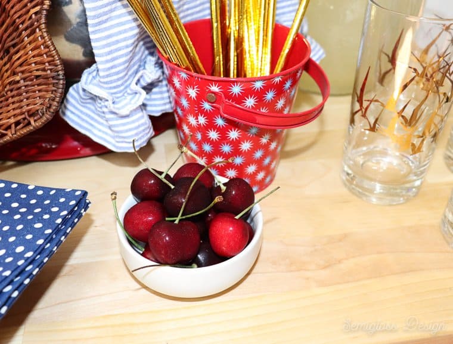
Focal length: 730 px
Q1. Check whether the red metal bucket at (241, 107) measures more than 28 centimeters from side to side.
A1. No.

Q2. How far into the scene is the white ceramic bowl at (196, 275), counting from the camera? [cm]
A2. 42.9 centimeters.

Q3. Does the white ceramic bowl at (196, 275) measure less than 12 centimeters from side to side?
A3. Yes.

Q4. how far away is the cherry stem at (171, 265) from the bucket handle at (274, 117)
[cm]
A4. 12.4 centimeters.

